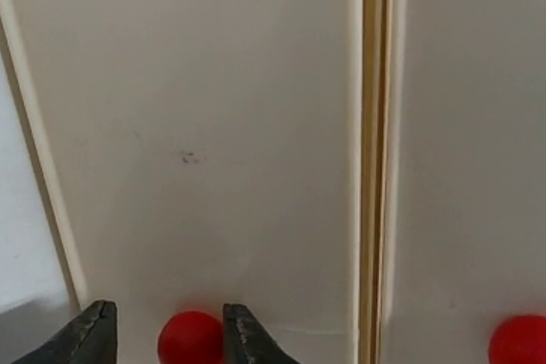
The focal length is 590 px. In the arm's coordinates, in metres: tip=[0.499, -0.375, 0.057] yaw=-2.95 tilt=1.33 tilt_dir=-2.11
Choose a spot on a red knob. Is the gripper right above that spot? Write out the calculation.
Red knob: pixel (533, 349)
Going straight down, the gripper lands at: (167, 315)
Offset right in the image ≈ 0.018 m
Offset up in the image ≈ -0.006 m
Image right, in the arm's axes = (cos(yaw), sin(yaw)) = (cos(-2.95), sin(-2.95)) = (-0.982, -0.190)
Image up, in the arm's axes = (-sin(yaw), cos(yaw)) = (0.190, -0.982)
Move = offset right × image right + offset up × image up = 0.018 × (-0.982, -0.190) + (-0.006) × (0.190, -0.982) = (-0.019, 0.002) m
New position = tip + move = (0.499, -0.375) + (-0.019, 0.002) = (0.480, -0.373) m
Length of the move = √((-0.019)² + 0.002²) = 0.019 m
Lined up (within 0.02 m)? 0.019 < 0.02, so yes
